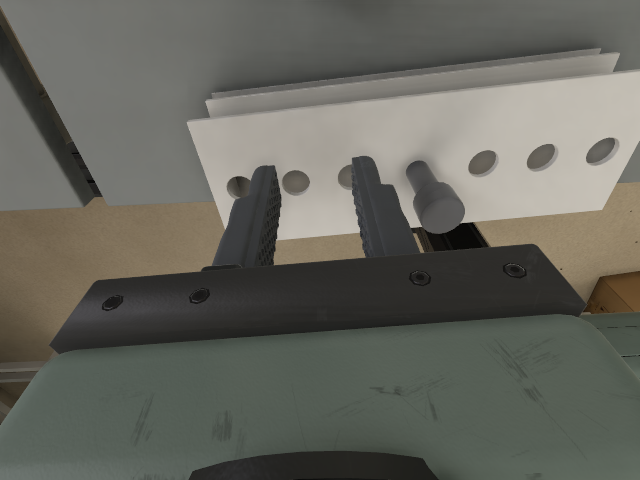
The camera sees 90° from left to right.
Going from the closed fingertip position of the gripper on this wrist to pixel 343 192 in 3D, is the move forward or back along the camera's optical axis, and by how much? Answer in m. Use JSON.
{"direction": "forward", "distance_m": 0.044}

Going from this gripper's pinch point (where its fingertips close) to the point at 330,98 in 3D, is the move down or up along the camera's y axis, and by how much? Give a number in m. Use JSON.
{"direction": "up", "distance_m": 0.061}

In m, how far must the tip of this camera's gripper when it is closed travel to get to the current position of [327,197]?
0.05

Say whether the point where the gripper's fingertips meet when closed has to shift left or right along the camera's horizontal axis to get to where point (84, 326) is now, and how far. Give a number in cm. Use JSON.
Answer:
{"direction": "left", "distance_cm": 4.9}

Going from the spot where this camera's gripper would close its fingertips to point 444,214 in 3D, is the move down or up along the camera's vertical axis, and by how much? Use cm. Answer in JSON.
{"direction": "down", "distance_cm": 1.8}

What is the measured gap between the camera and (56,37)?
202mm

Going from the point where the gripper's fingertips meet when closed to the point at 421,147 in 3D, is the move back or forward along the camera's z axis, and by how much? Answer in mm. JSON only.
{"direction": "forward", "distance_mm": 26}

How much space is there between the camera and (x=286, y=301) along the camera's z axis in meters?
0.07

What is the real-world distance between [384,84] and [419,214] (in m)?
0.10

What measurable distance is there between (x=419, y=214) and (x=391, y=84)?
0.10 metres

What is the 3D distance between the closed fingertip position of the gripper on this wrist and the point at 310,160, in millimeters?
34

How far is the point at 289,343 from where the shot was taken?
61mm

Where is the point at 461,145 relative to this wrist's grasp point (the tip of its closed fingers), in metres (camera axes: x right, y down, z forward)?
(0.085, -0.024, 0.026)

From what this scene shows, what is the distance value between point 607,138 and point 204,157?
25.1cm

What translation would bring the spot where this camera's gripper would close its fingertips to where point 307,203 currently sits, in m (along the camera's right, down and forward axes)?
(-0.006, 0.007, 0.049)

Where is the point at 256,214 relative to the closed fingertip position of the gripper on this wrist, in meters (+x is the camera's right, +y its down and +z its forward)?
(-0.022, 0.021, -0.038)

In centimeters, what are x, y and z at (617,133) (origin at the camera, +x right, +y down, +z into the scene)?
(17.1, -6.1, 18.5)

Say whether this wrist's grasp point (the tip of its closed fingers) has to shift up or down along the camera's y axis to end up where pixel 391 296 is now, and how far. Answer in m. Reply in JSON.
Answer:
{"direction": "down", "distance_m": 0.043}

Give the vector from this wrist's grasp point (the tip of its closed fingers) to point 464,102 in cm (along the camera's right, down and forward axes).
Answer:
(8.0, -4.3, 1.1)

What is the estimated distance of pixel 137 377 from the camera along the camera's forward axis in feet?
0.19
